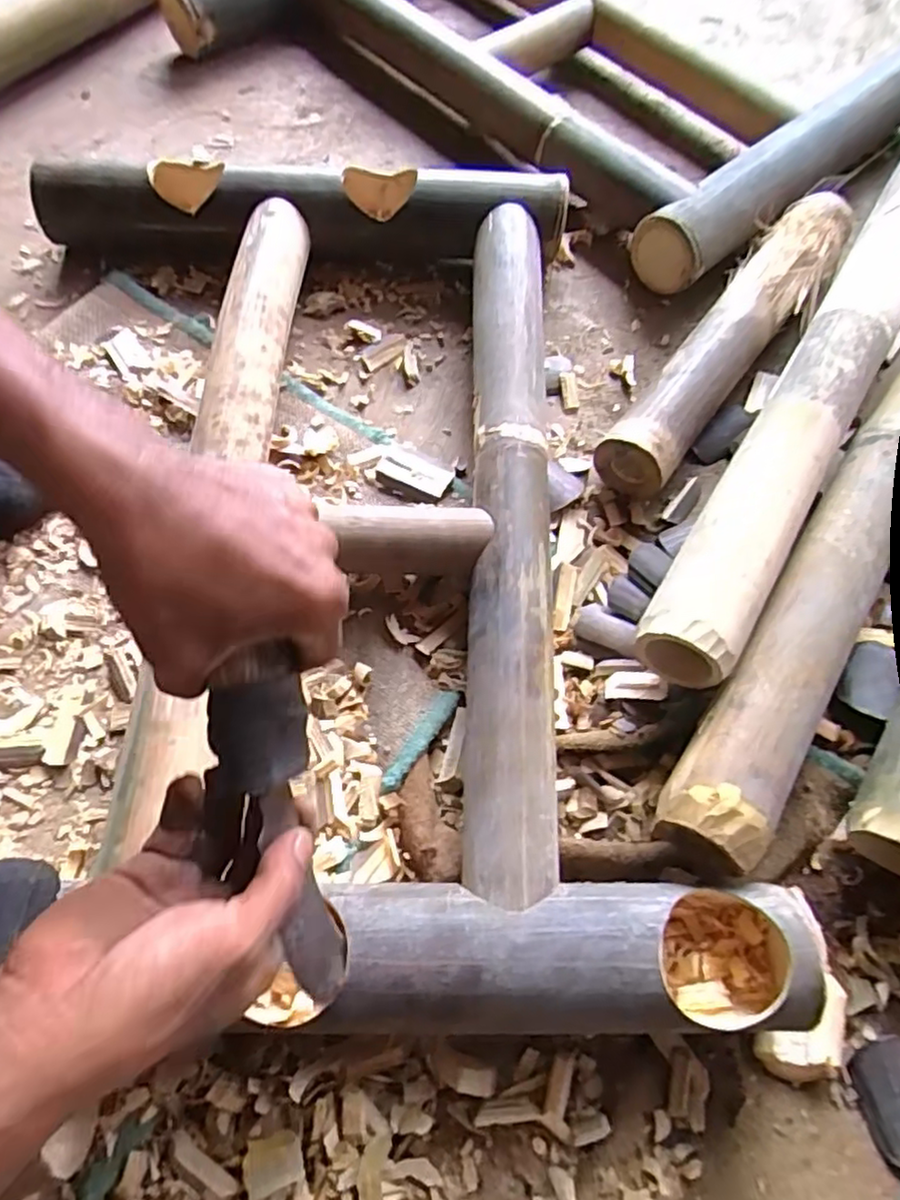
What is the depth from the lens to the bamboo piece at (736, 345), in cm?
62.5
